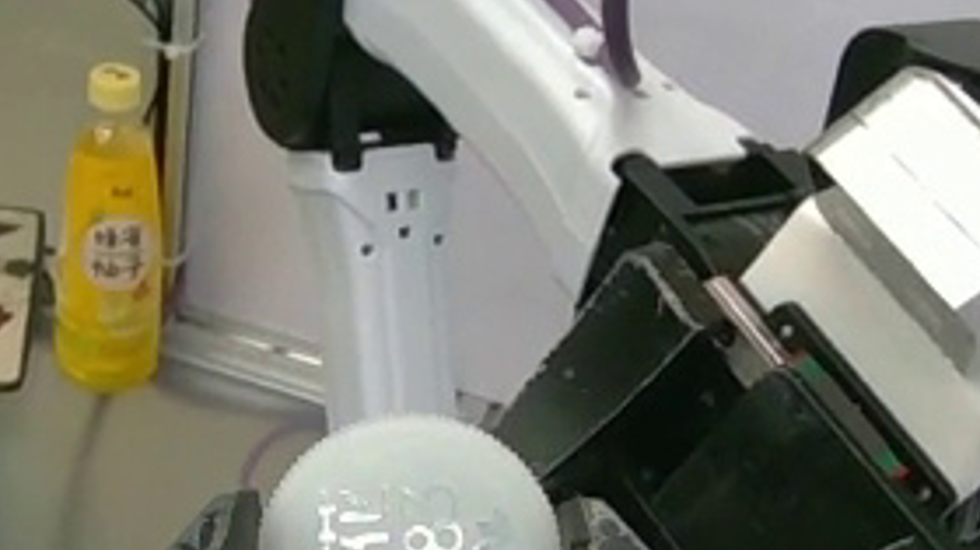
Query: Sweeping the white cap at (411,530) farther from the yellow drink bottle at (110,271): fingers go on which side of the white cap at (411,530), right or left, in the camera view?
Options: left | right
Result: left
Query: A person stands in front of the camera, facing it. Which of their hands, right or left, is farther from the yellow drink bottle at (110,271)?
Options: right | left
Result: left
Query: To drag a selection box from the center of the white cap at (411,530) to the center of the yellow drink bottle at (110,271) in top-origin pixel coordinates, would the y displacement be positive or negative?
Options: negative | positive
Result: negative
Query: If the white cap at (411,530) and the yellow drink bottle at (110,271) were slid sideways until both sat on one line of sight from the camera, which would be hidden behind the other, the yellow drink bottle at (110,271) or the white cap at (411,530)?
Options: the yellow drink bottle | the white cap
Result: the yellow drink bottle
